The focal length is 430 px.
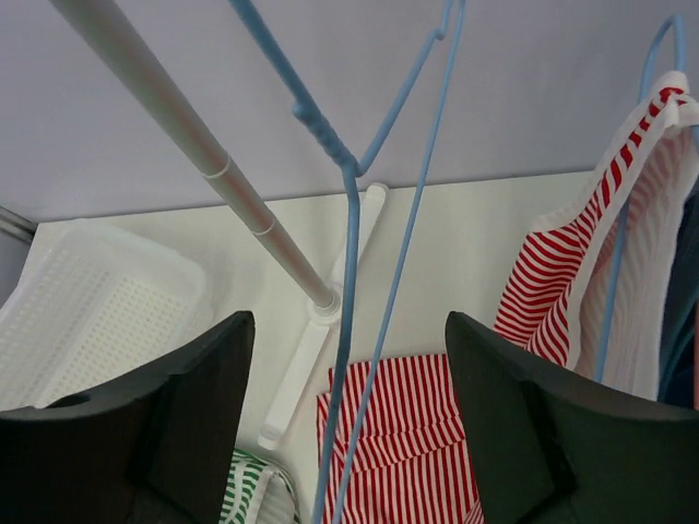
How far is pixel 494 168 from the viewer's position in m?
0.58

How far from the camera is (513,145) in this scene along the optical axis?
53.3 cm

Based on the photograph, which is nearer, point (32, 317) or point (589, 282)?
point (589, 282)

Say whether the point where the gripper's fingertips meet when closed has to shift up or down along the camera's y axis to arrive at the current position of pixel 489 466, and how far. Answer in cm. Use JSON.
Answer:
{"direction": "down", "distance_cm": 3.0}

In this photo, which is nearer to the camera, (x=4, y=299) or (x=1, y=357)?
(x=1, y=357)

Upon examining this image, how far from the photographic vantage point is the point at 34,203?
2.246 ft

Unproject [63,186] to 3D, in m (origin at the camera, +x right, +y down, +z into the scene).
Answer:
(-0.437, -0.122, 0.638)

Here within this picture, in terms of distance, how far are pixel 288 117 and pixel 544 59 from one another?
0.28 metres

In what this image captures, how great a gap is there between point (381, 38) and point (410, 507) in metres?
0.47

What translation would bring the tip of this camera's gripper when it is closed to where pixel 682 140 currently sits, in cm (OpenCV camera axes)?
(13.5, -7.1, 2.3)

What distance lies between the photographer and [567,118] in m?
0.49

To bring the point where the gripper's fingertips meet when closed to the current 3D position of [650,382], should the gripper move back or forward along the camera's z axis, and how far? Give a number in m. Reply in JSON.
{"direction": "forward", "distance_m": 0.021}

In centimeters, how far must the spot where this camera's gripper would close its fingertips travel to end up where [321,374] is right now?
41.2

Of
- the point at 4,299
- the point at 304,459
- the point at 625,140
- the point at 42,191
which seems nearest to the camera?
the point at 625,140

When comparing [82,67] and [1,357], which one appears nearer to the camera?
[82,67]

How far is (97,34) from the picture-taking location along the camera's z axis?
171 millimetres

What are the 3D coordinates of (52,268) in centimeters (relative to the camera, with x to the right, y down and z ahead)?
(-41.5, 0.2, 58.3)

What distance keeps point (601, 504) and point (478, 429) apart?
52 millimetres

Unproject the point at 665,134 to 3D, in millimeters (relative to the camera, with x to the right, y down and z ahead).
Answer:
(130, -55, 176)

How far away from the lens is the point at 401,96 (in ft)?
1.47

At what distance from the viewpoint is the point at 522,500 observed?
0.280ft

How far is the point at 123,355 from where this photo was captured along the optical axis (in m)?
0.61

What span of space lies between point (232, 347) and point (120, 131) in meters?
0.51

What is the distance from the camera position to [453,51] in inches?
15.65

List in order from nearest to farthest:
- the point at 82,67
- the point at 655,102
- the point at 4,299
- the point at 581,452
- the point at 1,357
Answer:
the point at 581,452, the point at 655,102, the point at 82,67, the point at 1,357, the point at 4,299

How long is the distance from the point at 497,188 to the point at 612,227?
38.1 cm

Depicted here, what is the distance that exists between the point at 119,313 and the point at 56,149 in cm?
24.2
